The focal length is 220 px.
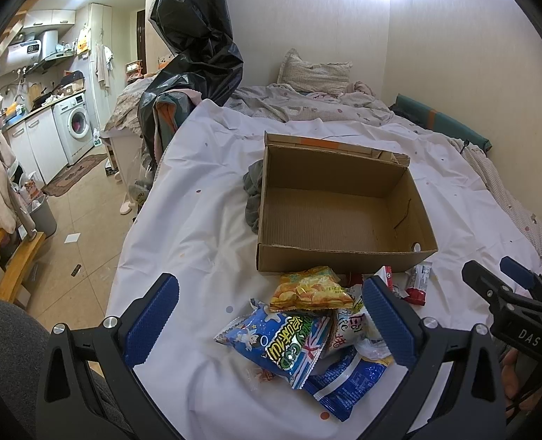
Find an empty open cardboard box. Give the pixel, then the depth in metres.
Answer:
(339, 214), 0.406 metres

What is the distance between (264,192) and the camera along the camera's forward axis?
0.296 metres

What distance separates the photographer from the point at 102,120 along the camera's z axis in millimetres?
2076

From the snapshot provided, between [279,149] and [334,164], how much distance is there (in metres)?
0.105

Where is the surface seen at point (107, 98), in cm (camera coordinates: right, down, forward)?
(-233.3, -171.3, 203.7)

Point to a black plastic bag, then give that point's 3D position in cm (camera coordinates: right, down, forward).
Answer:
(195, 53), at (-37.0, -81.4, 77.5)

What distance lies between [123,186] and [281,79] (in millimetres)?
1447

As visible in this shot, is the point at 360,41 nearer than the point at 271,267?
No

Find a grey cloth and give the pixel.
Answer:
[255, 196]

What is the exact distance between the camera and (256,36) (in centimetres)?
120.3

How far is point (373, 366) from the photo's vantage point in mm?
192

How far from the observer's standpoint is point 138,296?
0.895 ft

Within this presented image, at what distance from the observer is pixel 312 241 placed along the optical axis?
0.371 m

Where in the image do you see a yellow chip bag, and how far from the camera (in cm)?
(309, 291), 23.6 cm

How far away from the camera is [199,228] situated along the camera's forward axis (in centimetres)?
38.3

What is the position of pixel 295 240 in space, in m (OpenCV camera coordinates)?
(0.041, 0.036, 0.369)

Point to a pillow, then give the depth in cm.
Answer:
(314, 74), 134.9 cm

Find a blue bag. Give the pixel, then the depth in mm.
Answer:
(279,340), 190 mm

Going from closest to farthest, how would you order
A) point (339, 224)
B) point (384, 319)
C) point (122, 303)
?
point (384, 319) < point (122, 303) < point (339, 224)

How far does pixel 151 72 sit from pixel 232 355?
1.830 meters

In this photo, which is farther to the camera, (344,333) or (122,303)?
(122,303)

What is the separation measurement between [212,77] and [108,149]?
59.9cm

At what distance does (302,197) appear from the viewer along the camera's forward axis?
422 millimetres
